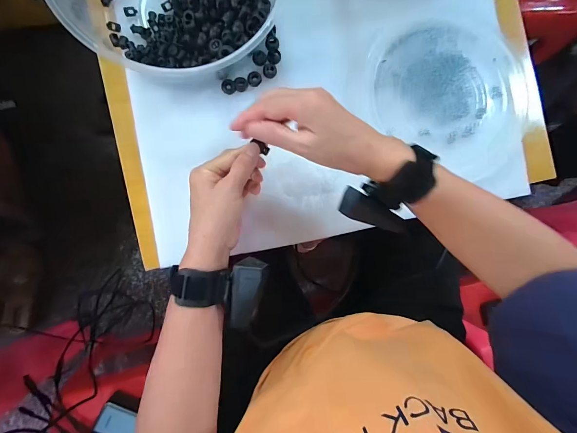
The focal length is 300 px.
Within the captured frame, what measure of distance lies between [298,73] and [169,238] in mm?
279

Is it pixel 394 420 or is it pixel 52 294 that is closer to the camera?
pixel 394 420

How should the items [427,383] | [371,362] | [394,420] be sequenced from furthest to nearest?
1. [371,362]
2. [427,383]
3. [394,420]

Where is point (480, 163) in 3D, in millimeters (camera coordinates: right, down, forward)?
(283, -79, 442)

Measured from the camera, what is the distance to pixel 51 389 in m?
0.641

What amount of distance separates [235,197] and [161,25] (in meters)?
0.255

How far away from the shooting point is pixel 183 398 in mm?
296

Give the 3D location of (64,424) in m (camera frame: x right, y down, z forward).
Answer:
(-0.447, 0.415, 0.597)

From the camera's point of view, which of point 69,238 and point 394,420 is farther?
point 69,238

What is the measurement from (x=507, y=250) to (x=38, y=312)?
1071 millimetres

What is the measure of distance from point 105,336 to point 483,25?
1129 millimetres

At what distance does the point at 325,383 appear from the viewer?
1.005ft

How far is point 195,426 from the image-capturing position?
0.971 feet

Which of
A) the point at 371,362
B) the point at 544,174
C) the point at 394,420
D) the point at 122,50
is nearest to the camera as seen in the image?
the point at 394,420

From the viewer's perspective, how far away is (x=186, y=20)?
365mm

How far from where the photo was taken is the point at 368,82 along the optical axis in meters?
0.414

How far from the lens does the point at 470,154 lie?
438mm

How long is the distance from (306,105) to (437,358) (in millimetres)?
271

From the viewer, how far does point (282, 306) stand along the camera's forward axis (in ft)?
1.711

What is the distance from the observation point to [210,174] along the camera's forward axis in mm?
325

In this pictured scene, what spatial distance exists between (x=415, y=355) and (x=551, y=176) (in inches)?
15.50

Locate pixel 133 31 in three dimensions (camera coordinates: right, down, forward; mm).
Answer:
(-197, -234, 381)

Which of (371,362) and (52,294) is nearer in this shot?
(371,362)
